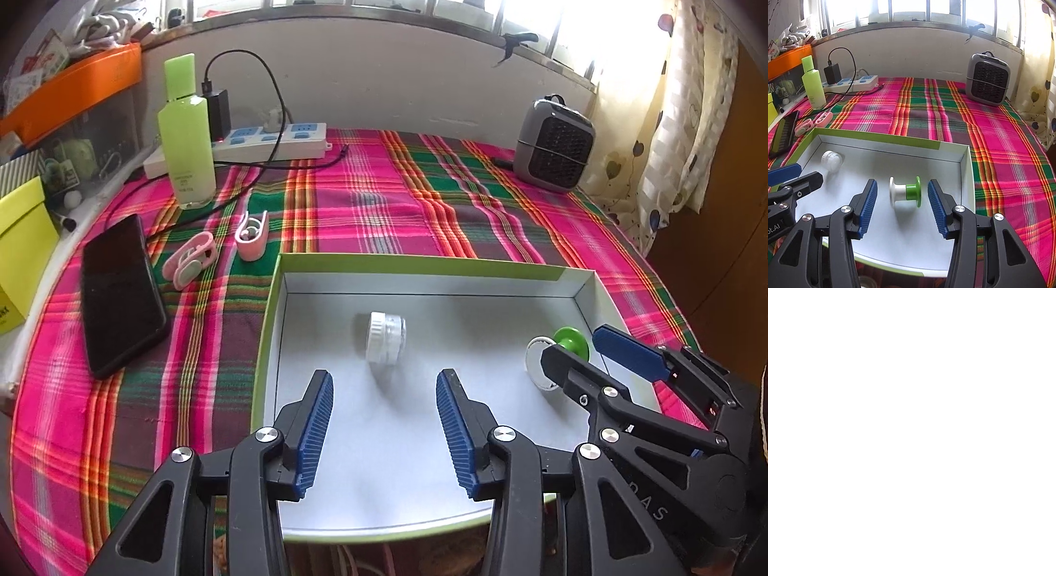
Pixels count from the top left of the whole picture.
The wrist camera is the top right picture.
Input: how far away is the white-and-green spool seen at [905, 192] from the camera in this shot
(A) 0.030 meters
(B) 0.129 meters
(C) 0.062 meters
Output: (B)
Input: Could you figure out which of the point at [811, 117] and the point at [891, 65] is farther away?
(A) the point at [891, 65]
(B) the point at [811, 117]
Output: (A)
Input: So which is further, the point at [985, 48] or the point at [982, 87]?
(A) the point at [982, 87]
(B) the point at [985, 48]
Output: (B)
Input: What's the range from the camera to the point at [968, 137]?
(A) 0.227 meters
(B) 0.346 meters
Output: (A)
